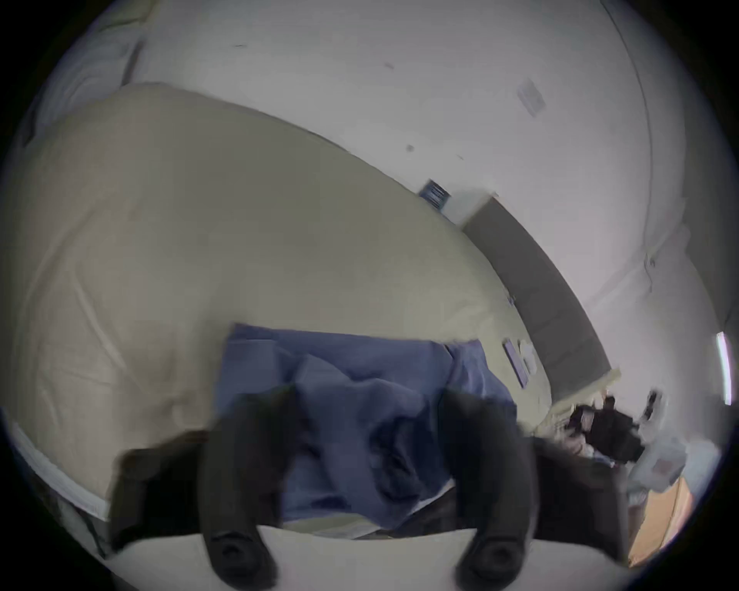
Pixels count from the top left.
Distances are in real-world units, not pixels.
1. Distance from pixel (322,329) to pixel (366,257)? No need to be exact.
Approximately 7 in.
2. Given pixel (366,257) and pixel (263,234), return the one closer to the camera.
Pixel (263,234).
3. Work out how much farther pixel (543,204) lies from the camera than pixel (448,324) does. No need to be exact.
Approximately 32 in.
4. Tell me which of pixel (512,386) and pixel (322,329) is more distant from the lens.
Pixel (512,386).
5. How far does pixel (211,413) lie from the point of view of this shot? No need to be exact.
Approximately 5 in.
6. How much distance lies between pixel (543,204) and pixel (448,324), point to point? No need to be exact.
Approximately 64 in.
